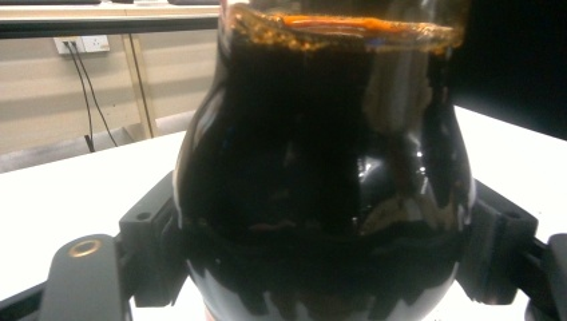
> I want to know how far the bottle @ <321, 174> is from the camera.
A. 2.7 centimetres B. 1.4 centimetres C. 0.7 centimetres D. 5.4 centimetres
D
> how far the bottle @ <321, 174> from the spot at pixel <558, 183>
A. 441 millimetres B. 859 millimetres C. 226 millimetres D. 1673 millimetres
A
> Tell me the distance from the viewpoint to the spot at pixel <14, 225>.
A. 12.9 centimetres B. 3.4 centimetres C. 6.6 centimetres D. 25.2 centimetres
D
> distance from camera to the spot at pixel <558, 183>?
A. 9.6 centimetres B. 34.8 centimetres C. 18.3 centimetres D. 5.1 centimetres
B
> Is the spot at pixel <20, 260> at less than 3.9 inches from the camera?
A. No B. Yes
A
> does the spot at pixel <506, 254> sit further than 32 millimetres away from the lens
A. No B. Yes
B
